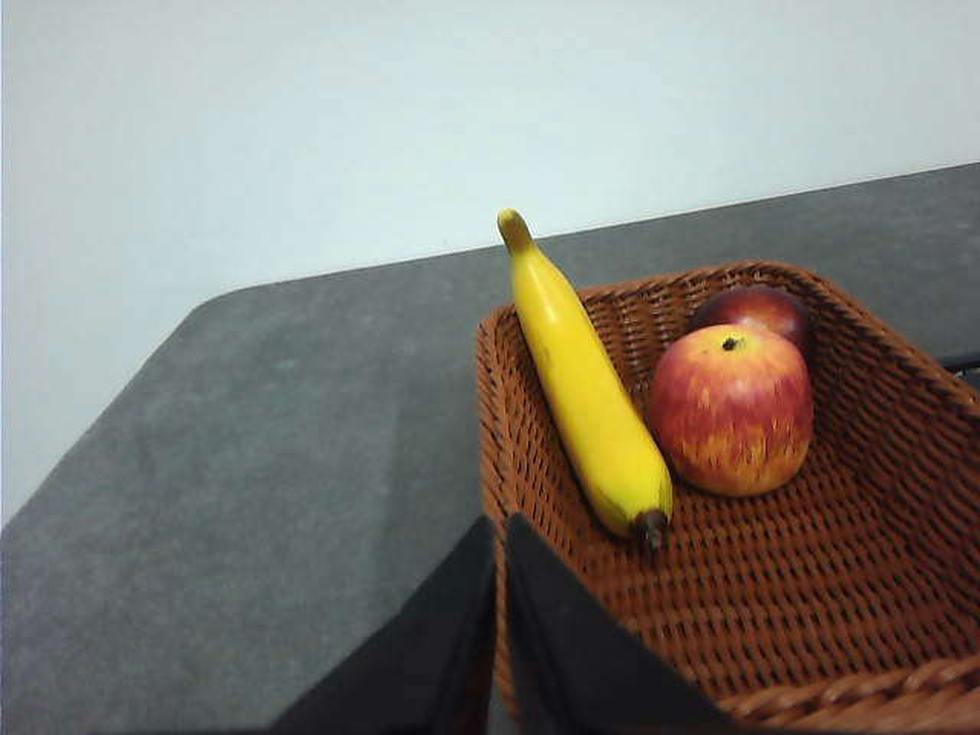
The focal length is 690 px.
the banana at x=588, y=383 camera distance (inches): 13.2
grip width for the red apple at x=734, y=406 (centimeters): 7.0
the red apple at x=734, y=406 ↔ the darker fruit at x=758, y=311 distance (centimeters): 7.5
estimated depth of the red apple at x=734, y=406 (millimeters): 286
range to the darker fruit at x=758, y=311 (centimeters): 34.0
